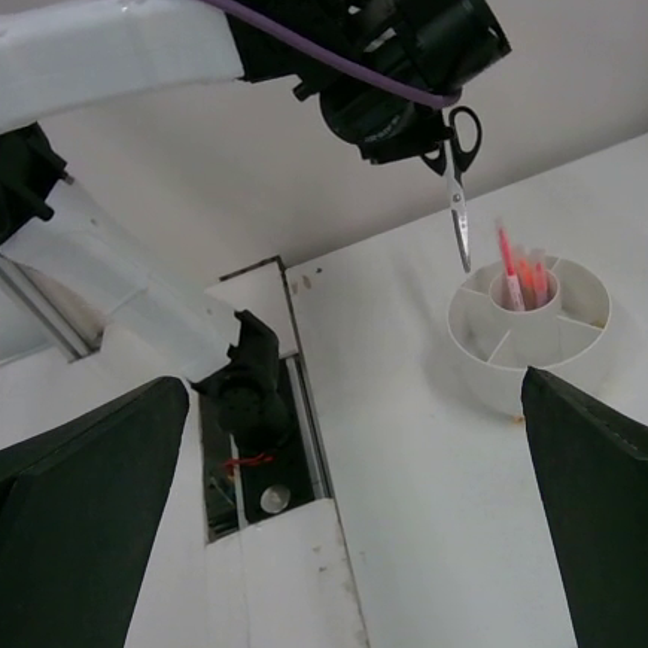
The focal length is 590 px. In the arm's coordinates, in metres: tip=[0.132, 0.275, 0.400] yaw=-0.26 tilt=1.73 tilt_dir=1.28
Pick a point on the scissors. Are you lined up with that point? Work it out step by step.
Scissors: at (452, 160)
Going straight down, the gripper lands: below the image
Offset right in the image ≈ 0.040 m
Offset up in the image ≈ 0.364 m
Image right, in the arm's axes = (cos(yaw), sin(yaw)) = (cos(-0.26), sin(-0.26)) = (0.966, -0.257)
Image up, in the arm's axes = (-sin(yaw), cos(yaw)) = (0.257, 0.966)
Move = offset right · image right + offset up · image up = 0.040 · (0.966, -0.257) + 0.364 · (0.257, 0.966) = (0.132, 0.341) m
Goal = tip + move = (0.132, 0.275) + (0.132, 0.341) = (0.264, 0.616) m
Length of the move = √(0.132² + 0.341²) = 0.366 m
Lined up (within 0.02 m)? 0.366 ≥ 0.02, so no
